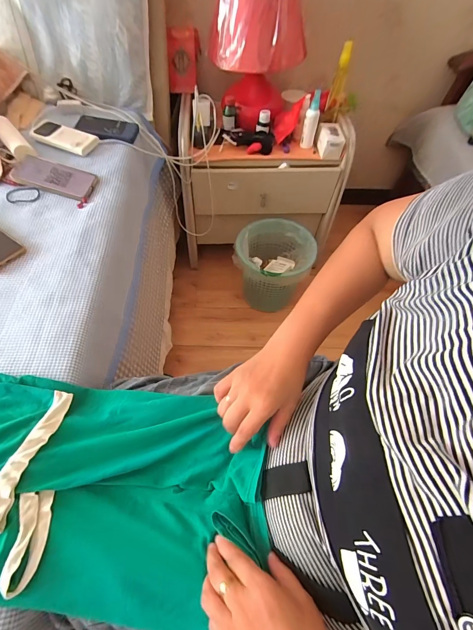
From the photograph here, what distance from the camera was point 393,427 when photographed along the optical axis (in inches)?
8.73

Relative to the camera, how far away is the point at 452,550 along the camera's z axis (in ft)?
0.561

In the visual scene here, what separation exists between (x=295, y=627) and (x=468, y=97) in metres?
1.307

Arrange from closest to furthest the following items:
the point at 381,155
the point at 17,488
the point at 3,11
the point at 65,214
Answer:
1. the point at 17,488
2. the point at 65,214
3. the point at 3,11
4. the point at 381,155

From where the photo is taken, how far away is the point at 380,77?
3.664ft

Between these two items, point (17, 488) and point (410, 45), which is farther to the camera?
point (410, 45)

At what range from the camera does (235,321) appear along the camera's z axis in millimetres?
1093

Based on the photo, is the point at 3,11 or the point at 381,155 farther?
the point at 381,155

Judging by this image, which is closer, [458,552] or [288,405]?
[458,552]

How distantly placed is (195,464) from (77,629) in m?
0.218

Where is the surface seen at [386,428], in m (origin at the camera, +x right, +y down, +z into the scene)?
(0.111, 0.086, 0.224)

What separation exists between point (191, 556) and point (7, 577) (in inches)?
7.42

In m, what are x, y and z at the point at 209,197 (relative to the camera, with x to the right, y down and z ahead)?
(-0.089, -0.361, 0.982)

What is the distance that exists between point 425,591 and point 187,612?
0.809 feet

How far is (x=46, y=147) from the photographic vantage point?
725 millimetres

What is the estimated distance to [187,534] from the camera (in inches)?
12.97

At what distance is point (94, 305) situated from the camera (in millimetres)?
535

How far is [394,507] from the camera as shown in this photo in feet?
0.654

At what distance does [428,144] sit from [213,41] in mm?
776

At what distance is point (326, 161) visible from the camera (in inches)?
37.30

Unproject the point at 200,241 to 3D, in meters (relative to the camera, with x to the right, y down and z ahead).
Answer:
(-0.140, -0.267, 1.150)

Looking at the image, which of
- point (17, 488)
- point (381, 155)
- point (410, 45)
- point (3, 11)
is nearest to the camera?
point (17, 488)

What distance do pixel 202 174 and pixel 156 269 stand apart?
0.325 meters
